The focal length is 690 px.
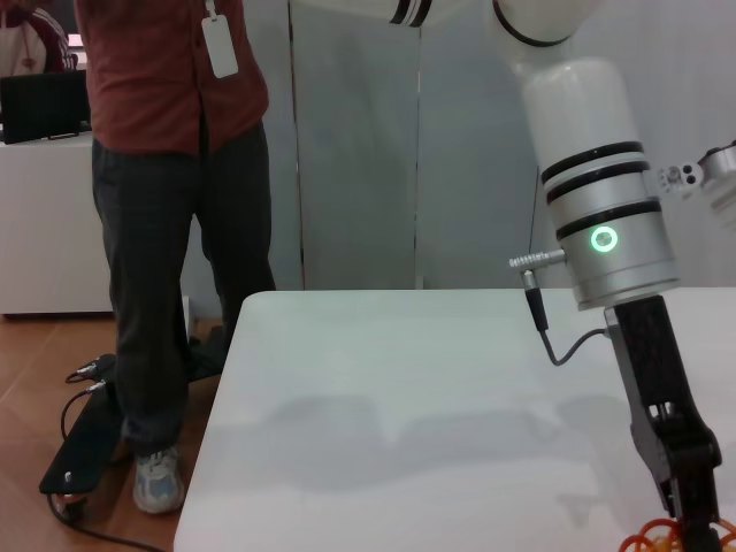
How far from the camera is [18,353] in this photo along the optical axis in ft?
6.31

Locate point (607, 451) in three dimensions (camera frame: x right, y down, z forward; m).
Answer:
(0.177, 0.132, 0.536)

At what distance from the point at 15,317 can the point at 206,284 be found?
2.094 feet

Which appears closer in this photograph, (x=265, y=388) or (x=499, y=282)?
(x=265, y=388)

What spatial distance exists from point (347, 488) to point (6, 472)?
130.0 centimetres

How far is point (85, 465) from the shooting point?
138.5cm

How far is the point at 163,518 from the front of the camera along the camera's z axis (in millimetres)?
1397

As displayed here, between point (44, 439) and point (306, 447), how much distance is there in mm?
1304

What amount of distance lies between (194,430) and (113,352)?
484 millimetres

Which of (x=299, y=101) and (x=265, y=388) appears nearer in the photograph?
(x=265, y=388)

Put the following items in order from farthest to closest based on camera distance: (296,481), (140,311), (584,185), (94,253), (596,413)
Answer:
(94,253) → (140,311) → (596,413) → (296,481) → (584,185)

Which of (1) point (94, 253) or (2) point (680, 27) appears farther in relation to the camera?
(1) point (94, 253)

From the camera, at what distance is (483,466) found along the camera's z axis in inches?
20.16

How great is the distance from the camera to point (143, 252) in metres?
1.22

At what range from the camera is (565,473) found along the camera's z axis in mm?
509

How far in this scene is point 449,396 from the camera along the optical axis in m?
0.59

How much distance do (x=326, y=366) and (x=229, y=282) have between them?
873 mm

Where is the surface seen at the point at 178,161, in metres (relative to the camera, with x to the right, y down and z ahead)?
(-0.336, -0.199, 1.193)

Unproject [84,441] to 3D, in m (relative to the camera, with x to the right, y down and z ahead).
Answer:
(-0.601, 0.337, 1.451)

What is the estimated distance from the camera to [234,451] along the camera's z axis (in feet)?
1.69

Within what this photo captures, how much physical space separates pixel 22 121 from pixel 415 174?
107.3cm

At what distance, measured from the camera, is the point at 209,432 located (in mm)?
533

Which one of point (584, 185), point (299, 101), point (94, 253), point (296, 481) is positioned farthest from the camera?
point (94, 253)
